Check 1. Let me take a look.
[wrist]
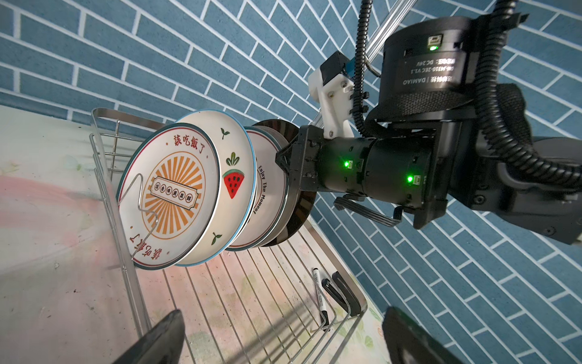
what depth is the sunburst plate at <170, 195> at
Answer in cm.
27.7 centimetres.
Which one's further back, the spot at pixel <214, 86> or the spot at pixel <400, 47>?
The spot at pixel <214, 86>.
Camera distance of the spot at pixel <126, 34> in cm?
35.9 centimetres.
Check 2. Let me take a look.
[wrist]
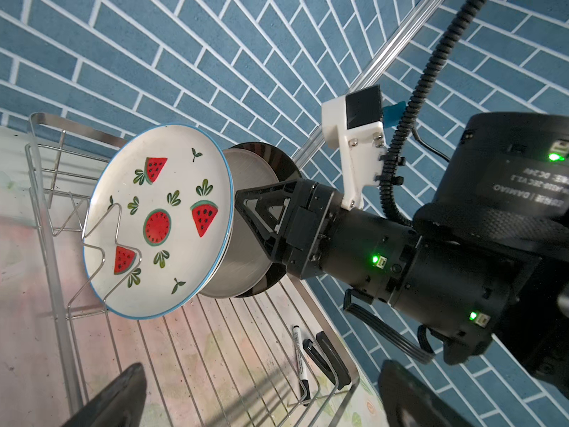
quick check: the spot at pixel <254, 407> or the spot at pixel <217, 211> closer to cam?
The spot at pixel <217, 211>.
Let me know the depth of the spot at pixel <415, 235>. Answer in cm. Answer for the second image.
17.2 centimetres.
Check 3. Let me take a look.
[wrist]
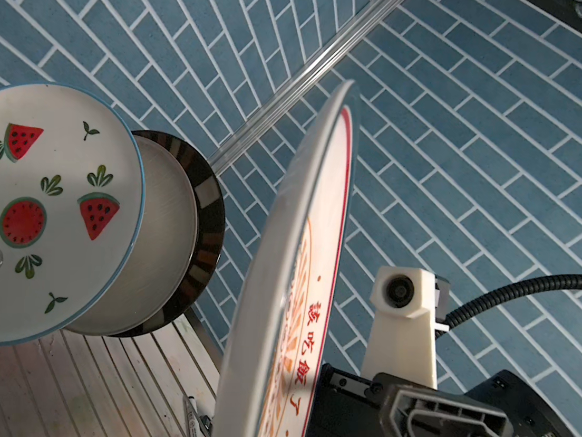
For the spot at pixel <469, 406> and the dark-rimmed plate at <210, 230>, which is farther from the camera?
The dark-rimmed plate at <210, 230>.
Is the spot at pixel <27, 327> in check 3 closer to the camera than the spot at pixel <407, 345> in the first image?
Nope.
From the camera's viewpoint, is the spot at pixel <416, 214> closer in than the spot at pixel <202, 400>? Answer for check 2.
Yep.
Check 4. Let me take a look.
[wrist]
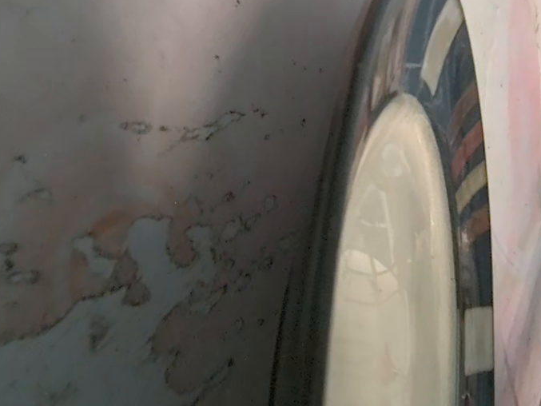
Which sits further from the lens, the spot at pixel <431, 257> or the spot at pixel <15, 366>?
The spot at pixel <431, 257>.
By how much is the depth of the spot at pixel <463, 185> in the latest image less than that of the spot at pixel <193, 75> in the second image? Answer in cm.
25.7 centimetres.
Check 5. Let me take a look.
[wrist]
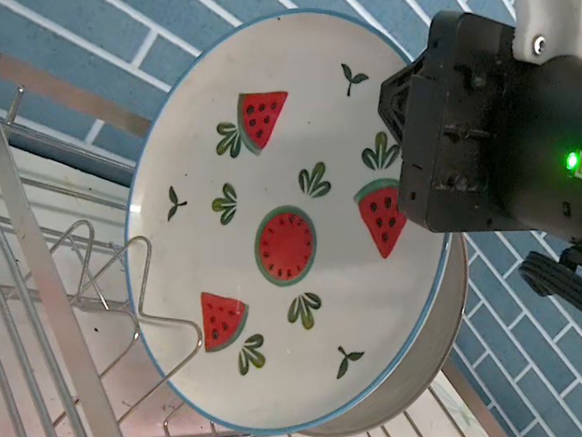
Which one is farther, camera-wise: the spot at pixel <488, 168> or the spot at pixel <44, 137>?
The spot at pixel <44, 137>.
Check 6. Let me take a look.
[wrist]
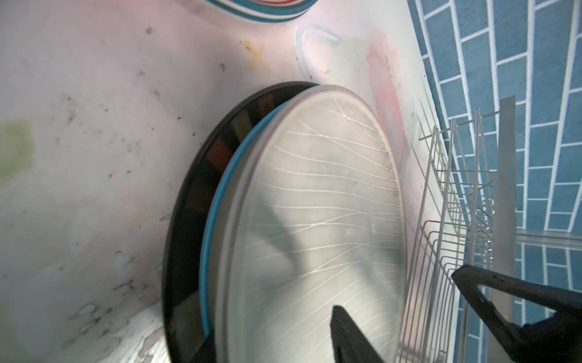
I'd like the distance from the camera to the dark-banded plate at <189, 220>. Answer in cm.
8.8 centimetres.
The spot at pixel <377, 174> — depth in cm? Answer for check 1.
18.0 centimetres.
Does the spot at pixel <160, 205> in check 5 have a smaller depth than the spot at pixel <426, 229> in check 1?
Yep.
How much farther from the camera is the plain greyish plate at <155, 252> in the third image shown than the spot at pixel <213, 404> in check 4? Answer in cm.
19.9 centimetres.
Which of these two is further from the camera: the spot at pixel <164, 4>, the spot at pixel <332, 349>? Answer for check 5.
The spot at pixel <164, 4>.
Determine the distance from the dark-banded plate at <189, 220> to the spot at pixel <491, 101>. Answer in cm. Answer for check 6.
58.5 centimetres.
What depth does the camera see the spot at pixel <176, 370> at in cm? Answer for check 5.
30.9 centimetres.
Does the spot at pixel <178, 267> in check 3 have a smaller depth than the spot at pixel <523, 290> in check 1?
Yep.
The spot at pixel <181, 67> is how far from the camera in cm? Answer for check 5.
56.9 centimetres.
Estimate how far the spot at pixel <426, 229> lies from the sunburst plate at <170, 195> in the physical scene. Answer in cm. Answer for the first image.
64.4 centimetres.
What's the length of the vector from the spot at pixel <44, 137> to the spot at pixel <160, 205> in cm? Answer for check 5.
25.9 centimetres.
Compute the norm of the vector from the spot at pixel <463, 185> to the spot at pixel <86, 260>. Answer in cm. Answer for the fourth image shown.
15.5 centimetres.
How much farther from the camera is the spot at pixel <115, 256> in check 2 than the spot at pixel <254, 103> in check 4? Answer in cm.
12.6 centimetres.
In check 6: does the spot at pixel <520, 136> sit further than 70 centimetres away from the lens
Nope.
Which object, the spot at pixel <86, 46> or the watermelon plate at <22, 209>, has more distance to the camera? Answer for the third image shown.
The spot at pixel <86, 46>.
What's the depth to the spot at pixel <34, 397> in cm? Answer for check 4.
10.0 centimetres.
